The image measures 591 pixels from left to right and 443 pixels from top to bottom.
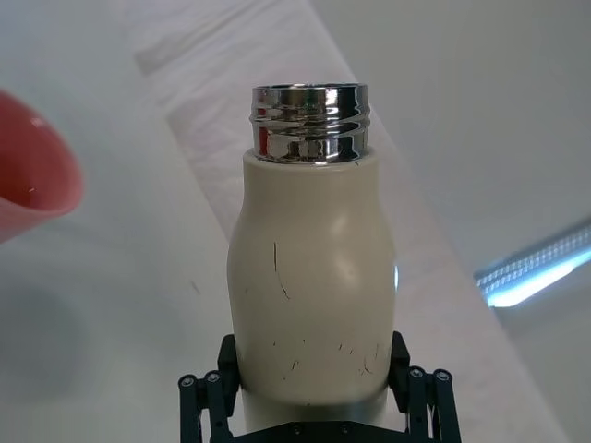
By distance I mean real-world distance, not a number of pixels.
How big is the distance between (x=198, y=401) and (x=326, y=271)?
7.7 centimetres

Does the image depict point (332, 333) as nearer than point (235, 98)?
Yes

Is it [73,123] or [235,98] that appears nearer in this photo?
[73,123]

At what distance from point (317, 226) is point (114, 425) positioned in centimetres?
20.2

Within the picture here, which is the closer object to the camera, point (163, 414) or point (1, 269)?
point (1, 269)

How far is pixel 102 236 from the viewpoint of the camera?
0.308 m

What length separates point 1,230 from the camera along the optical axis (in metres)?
0.149

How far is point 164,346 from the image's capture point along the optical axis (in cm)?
30.8

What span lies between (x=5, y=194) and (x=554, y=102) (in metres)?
0.846

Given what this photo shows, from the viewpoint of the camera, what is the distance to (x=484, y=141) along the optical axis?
27.75 inches

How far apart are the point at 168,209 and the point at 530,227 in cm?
69.5

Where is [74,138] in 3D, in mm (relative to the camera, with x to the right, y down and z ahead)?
(-213, -84, 343)

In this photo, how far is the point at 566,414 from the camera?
749 millimetres

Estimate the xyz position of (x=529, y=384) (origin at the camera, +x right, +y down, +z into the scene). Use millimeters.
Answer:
(349, 237, 544)

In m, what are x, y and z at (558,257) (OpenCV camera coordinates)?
(0.539, 0.062, 0.748)

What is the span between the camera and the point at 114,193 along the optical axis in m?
0.357

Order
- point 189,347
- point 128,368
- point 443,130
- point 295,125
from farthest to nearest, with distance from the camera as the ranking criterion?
point 443,130 → point 189,347 → point 128,368 → point 295,125

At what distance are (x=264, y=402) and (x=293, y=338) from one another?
0.122ft

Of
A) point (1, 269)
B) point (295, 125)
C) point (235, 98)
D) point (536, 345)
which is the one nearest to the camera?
point (295, 125)

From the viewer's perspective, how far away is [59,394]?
20.3 cm

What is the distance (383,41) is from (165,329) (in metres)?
0.631

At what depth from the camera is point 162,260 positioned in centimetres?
37.5

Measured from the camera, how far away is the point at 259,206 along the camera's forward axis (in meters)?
0.126
